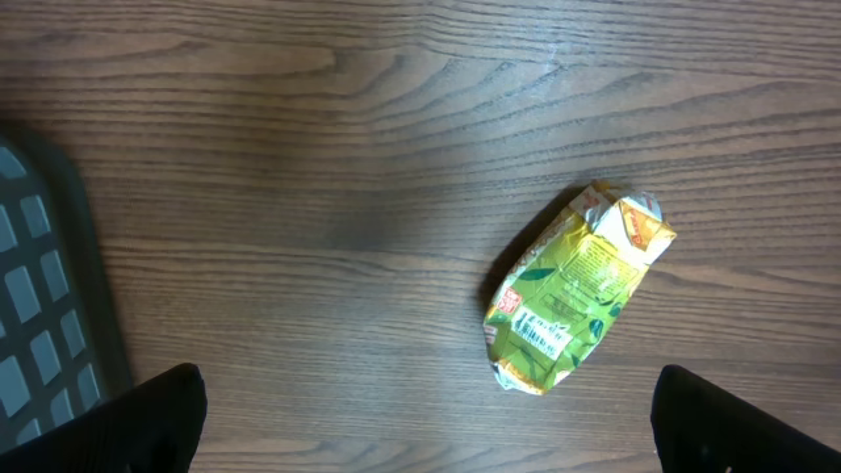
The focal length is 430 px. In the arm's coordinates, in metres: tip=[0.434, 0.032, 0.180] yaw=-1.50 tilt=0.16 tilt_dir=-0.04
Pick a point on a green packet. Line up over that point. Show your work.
Green packet: at (561, 296)
Spot straight below the gripper: (416, 203)
Gap right in the picture ≈ 0.085 m
Gap up in the picture ≈ -0.044 m
Picture right, in the arm's axes = (cos(yaw), sin(yaw)) = (cos(-1.50), sin(-1.50)) = (0.071, -0.997)
Picture up, in the arm's axes = (-sin(yaw), cos(yaw)) = (0.997, 0.071)
Move = gap right × picture right + gap up × picture up = 0.085 × (0.071, -0.997) + (-0.044) × (0.997, 0.071) = (-0.038, -0.088) m
New position = tip + move = (0.434, 0.032) + (-0.038, -0.088) = (0.396, -0.056) m
Distance to move = √((-0.038)² + (-0.088)²) = 0.096 m
Lined up before moving (within 0.02 m)? 0.096 ≥ 0.02, so no
